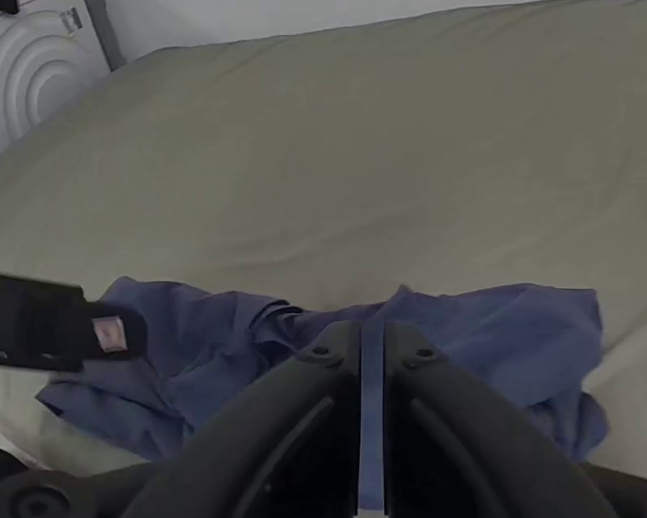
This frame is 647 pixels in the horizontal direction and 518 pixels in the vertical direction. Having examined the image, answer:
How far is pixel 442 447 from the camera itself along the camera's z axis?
2.91 inches

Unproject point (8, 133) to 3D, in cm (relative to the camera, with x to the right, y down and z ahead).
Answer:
(-88.8, -27.9, 107.0)

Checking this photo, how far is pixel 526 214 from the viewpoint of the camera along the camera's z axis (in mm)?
405

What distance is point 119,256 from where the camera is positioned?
523 mm

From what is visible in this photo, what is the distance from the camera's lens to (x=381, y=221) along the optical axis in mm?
456

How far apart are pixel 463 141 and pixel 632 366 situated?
1.117 feet

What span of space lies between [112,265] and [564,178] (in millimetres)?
507

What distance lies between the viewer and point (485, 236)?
1.319 ft

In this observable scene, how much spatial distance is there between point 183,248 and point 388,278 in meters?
0.236

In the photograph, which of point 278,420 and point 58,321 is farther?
point 58,321

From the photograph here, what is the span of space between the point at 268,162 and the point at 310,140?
68 millimetres

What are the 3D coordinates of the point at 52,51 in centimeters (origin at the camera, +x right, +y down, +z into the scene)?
(-85.4, -56.7, 116.3)

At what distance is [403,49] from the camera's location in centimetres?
81.4

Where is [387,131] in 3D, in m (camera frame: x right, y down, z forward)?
(0.085, -0.167, 0.585)

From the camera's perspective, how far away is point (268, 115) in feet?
2.348

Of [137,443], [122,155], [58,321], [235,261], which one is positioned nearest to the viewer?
[58,321]

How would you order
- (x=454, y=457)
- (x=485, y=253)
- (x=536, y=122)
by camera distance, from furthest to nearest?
(x=536, y=122) > (x=485, y=253) > (x=454, y=457)

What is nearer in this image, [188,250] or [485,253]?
[485,253]

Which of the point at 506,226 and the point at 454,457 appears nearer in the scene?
the point at 454,457

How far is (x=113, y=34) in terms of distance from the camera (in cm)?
144.5

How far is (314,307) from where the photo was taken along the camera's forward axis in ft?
1.306

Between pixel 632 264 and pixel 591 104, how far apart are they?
290 mm

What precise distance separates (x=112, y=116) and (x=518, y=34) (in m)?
0.870
